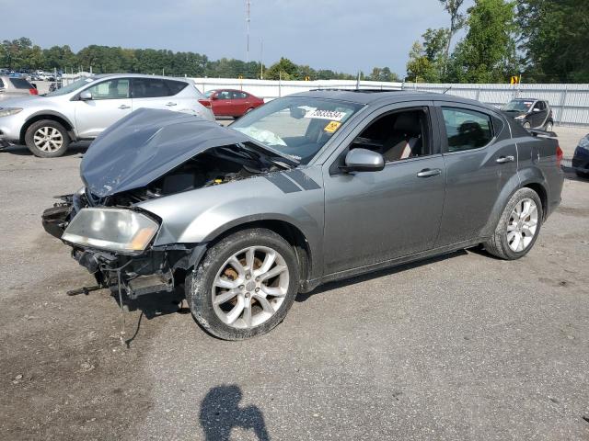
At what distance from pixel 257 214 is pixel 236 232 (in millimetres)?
182

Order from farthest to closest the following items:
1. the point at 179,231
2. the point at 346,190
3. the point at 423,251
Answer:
the point at 423,251
the point at 346,190
the point at 179,231

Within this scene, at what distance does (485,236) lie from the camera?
494cm

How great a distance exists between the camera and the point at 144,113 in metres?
4.59

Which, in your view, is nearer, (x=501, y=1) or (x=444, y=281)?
(x=444, y=281)

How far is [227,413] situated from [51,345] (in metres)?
1.40

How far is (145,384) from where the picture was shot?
293 centimetres

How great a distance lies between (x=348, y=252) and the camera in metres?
3.84

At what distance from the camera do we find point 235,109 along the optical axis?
24781mm

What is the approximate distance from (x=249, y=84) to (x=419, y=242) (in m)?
31.8

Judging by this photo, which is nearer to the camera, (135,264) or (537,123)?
(135,264)

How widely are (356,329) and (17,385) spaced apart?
2.23m

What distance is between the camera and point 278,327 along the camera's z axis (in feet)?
12.1

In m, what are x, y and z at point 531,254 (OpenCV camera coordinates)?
(2.65, 0.39, 5.57)

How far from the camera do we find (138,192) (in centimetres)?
338

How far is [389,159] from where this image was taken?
14.3 ft

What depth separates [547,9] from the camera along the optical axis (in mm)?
51219

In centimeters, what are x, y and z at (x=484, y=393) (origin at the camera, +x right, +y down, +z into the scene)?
(114, 104, 298)

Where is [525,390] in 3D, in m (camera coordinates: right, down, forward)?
(1.40, 1.03, 3.04)

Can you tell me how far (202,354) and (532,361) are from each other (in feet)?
7.27

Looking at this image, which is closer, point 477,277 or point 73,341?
point 73,341

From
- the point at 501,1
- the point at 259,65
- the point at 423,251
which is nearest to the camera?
the point at 423,251

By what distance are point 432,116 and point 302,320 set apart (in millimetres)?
2122
